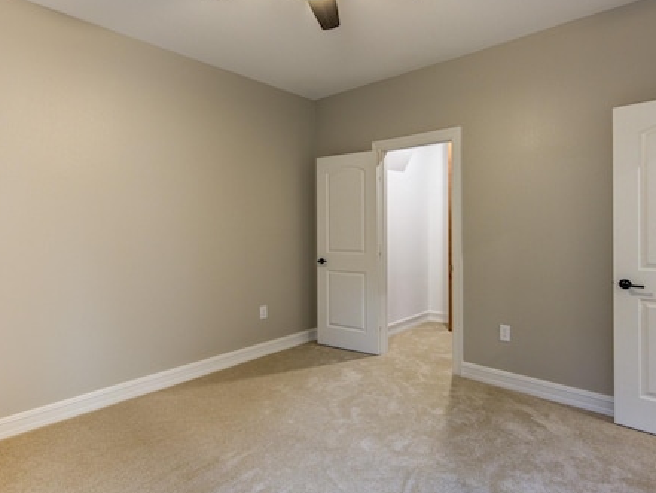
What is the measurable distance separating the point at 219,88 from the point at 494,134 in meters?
2.39

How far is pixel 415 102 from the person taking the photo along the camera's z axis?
348 centimetres

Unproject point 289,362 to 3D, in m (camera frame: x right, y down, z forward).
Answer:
(-0.33, 1.04, 3.73)

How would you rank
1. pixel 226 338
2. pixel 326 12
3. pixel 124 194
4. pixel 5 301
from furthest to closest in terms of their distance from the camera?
pixel 226 338, pixel 124 194, pixel 5 301, pixel 326 12

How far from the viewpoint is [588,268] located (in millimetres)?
2576

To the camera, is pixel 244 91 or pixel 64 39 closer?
pixel 64 39

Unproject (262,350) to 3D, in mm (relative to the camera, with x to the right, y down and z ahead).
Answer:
(-603, 983, 3964)

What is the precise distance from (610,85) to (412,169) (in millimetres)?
2757

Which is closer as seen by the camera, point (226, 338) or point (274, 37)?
point (274, 37)

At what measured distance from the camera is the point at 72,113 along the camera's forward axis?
2808 mm

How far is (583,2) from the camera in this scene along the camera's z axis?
2321 mm

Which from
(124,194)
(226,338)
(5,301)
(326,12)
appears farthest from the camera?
(226,338)

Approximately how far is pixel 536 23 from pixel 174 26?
2524 mm

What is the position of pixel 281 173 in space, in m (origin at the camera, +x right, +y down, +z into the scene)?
(-0.45, -0.76, 4.13)

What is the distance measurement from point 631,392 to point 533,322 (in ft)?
2.35

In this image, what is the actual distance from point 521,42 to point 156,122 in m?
2.85

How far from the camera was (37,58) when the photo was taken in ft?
8.72

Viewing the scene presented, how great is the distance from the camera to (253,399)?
2.98 meters

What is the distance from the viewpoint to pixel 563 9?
2.41m

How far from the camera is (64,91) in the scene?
9.09 ft

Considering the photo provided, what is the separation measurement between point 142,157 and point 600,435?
3590 millimetres

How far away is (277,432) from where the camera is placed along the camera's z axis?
2.50m

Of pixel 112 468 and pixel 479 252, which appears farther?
pixel 479 252
